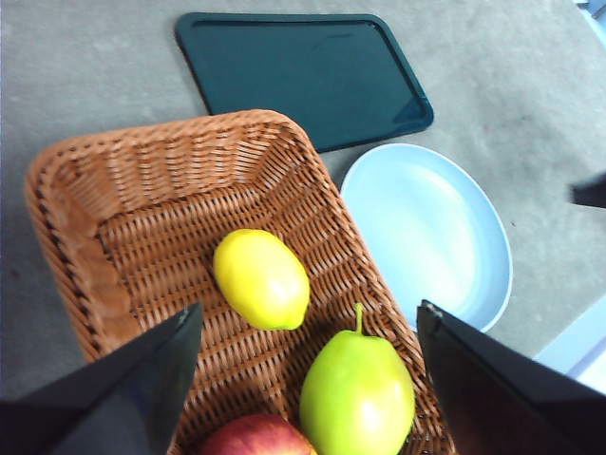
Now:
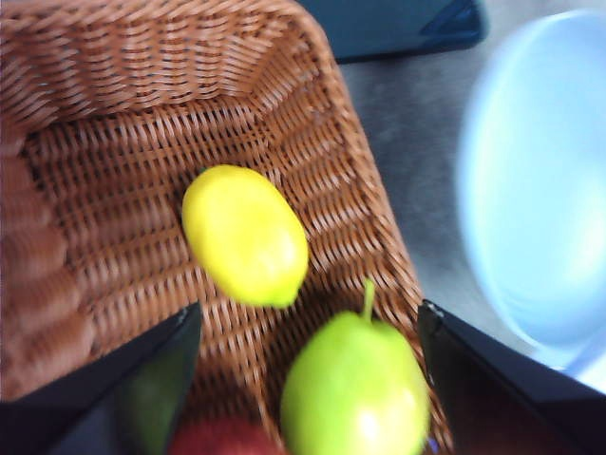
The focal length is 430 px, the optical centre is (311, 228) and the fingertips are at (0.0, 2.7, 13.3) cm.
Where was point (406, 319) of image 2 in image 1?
[390, 332]
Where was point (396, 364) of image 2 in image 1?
[386, 360]
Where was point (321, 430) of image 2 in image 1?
[332, 417]
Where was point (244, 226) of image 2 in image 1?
[260, 269]
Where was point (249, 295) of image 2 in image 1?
[266, 321]
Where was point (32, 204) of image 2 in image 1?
[105, 269]
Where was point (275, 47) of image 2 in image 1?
[271, 146]
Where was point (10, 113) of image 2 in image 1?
[89, 208]
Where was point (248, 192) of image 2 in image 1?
[262, 244]
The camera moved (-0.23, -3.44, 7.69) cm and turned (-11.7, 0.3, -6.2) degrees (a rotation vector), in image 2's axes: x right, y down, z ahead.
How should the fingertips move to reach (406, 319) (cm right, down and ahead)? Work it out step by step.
In image 1: (390, 332)
Lens distortion: small
With the camera's turn undone = (390, 332) rotated by (11.7, -0.3, 6.2) degrees = (379, 250)
Shift in y = 250 − 319 = -69 px
Pixels from centre = 250 − 228 = 22 px
Depth = (focal length × move down − pixels from centre × move ahead) ÷ shift = (430 × (-3.44) − 22 × 7.69) ÷ (-69) = (-1479.2 − 169.18) ÷ (-69) = -1648.38 ÷ (-69) = 23.9 cm
Right of the camera = (x − centre x) × depth ÷ focal length = (406 − 311) × 23.9 ÷ 430 = 5.3 cm
Down from the camera = (y − centre y) × depth ÷ focal length = (319 − 228) × 23.9 ÷ 430 = 5.1 cm
From the fingertips = (right, down, depth) − fingertips = (5.3, 5.1, 23.9) − (0.0, 2.7, 13.3) = (5.3, 2.4, 10.6) cm
Between the fingers? no
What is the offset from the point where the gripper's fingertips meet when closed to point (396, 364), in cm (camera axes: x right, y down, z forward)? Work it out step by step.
In image 1: (386, 360)
Lens distortion: small
With the camera's turn undone = (386, 360) rotated by (11.7, -0.3, 6.2) degrees = (371, 275)
Shift in y = 275 − 364 = -89 px
Pixels from centre = 275 − 228 = 47 px
Depth = (focal length × move down − pixels from centre × move ahead) ÷ shift = (430 × (-3.44) − 47 × 7.69) ÷ (-89) = (-1479.2 − 361.43) ÷ (-89) = -1840.63 ÷ (-89) = 20.7 cm
Right of the camera = (x − centre x) × depth ÷ focal length = (396 − 311) × 20.7 ÷ 430 = 4.1 cm
Down from the camera = (y − centre y) × depth ÷ focal length = (364 − 228) × 20.7 ÷ 430 = 6.5 cm
From the fingertips = (right, down, depth) − fingertips = (4.1, 6.5, 20.7) − (0.0, 2.7, 13.3) = (4.1, 3.8, 7.4) cm
Between the fingers? no
